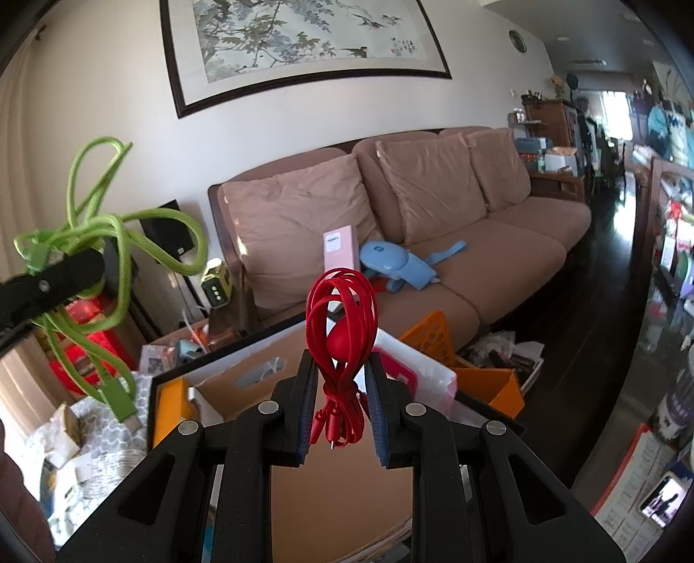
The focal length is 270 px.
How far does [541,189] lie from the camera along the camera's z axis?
1.336 m

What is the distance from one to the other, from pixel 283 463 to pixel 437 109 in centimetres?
188.1

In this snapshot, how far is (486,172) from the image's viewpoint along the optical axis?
3.981 feet

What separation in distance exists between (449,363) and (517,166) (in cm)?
140.3

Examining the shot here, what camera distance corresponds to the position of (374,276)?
35.58 inches

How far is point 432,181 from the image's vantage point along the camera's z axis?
112.4 cm

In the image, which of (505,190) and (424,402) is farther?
(505,190)

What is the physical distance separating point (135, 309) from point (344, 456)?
1.127 m

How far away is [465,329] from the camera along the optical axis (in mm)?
708

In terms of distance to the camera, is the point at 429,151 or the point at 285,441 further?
the point at 429,151

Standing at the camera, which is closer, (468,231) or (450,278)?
(450,278)

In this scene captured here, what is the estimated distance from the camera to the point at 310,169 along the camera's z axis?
0.992 metres

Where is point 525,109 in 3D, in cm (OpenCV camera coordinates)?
(178.6, -172.5, 167.3)

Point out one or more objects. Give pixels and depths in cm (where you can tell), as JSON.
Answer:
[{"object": "shallow cardboard box", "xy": [260, 373], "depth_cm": 31.4}, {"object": "red cable", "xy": [341, 338]}]

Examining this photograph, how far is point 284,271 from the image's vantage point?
0.903 metres

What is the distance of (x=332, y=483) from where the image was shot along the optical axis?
0.189 m

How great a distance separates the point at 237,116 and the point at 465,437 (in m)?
1.343

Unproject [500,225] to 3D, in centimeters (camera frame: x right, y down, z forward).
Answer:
(76.4, -29.6, 108.2)
